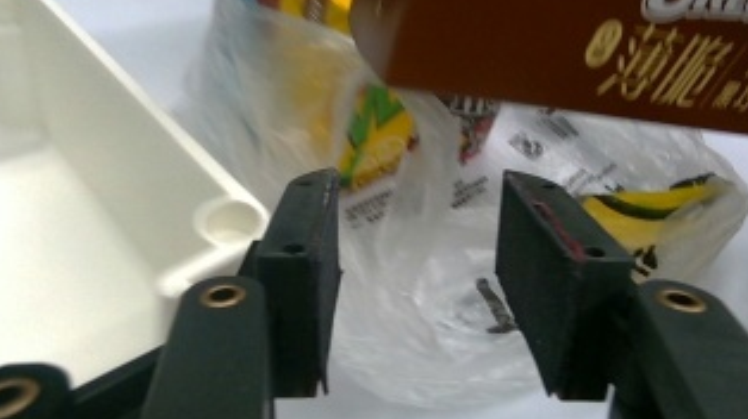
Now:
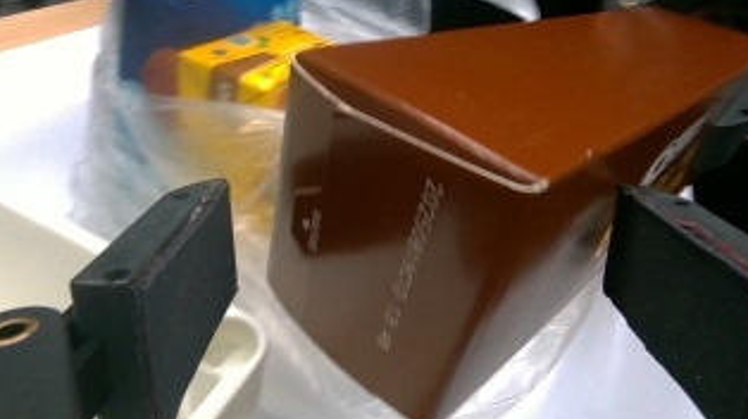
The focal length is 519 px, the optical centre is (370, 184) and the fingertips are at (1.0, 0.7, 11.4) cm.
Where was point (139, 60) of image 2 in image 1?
out of view
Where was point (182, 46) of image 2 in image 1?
out of view
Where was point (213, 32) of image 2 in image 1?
out of view
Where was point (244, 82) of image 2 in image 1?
[334, 2]
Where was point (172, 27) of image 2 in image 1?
out of view
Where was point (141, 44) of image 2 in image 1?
out of view
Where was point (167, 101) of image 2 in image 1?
[267, 12]
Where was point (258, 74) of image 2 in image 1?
out of view
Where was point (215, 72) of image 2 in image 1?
out of view
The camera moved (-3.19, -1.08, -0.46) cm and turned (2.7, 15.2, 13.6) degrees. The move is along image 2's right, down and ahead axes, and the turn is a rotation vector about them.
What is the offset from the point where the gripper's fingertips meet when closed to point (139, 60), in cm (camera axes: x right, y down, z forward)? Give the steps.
In image 1: out of view, so can't triangulate
Depth ≈ 20.1 cm
Right of the camera = (x - centre x) * depth / focal length = (139 - 370) * 20.1 / 519 = -8.9 cm
Down from the camera = (y - centre y) * depth / focal length = (60 - 184) * 20.1 / 519 = -4.8 cm
From the fingertips = (right, down, depth) - fingertips = (-8.9, -4.8, 20.1) - (1.0, 0.7, 11.4) = (-9.9, -5.5, 8.7) cm
Between the fingers? no
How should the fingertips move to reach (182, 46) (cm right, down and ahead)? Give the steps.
In image 1: out of view, so can't triangulate
Depth ≈ 20.3 cm
Right of the camera = (x - centre x) * depth / focal length = (182 - 370) * 20.3 / 519 = -7.4 cm
Down from the camera = (y - centre y) * depth / focal length = (46 - 184) * 20.3 / 519 = -5.4 cm
From the fingertips = (right, down, depth) - fingertips = (-7.4, -5.4, 20.3) - (1.0, 0.7, 11.4) = (-8.4, -6.1, 8.9) cm
Between the fingers? no
